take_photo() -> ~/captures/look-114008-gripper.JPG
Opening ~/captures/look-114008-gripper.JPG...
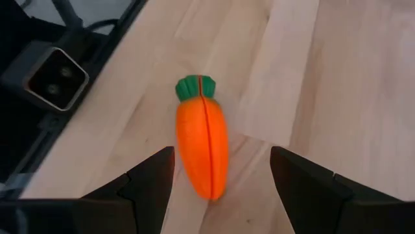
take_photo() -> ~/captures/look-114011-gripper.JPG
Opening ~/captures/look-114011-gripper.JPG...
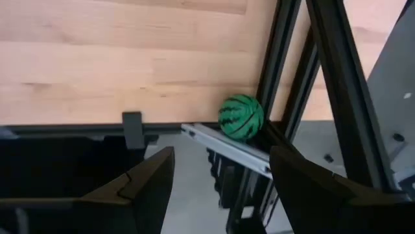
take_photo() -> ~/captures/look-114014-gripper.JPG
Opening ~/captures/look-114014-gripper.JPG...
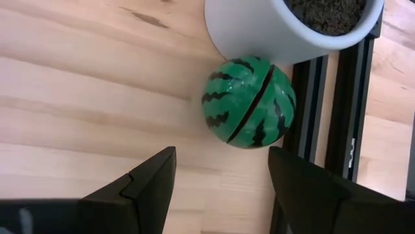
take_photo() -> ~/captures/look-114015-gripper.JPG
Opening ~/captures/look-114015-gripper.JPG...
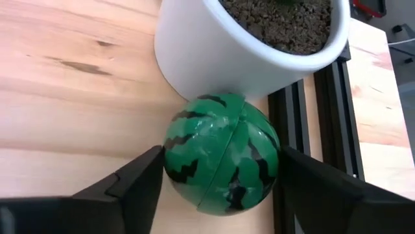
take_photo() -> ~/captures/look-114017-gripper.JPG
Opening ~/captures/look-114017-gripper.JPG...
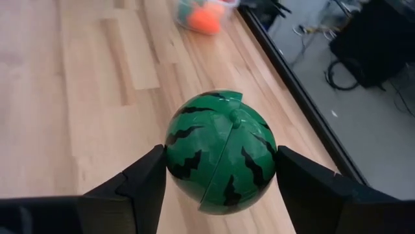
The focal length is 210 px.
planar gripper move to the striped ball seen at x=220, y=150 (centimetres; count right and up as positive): +0, +1
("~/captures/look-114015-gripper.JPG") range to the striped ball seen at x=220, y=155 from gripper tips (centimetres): 2
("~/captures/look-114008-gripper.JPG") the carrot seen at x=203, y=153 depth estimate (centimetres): 13
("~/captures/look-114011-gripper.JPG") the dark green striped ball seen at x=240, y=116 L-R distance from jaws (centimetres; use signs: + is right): +3
